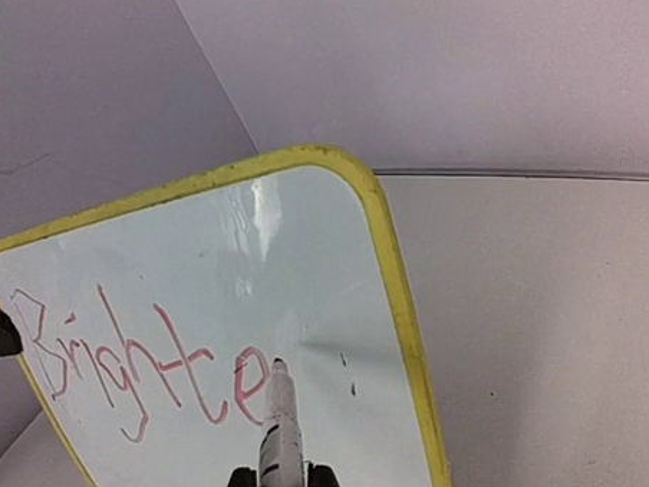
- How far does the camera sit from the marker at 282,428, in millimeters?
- It's 110 mm away.
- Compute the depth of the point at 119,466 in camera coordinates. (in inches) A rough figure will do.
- 9 in, roughly.
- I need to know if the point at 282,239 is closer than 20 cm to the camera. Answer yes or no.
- yes
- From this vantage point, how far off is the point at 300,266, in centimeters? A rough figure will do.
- Its depth is about 15 cm.
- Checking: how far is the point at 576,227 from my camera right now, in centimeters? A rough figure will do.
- Estimated at 47 cm.
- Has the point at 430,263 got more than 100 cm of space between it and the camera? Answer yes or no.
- no
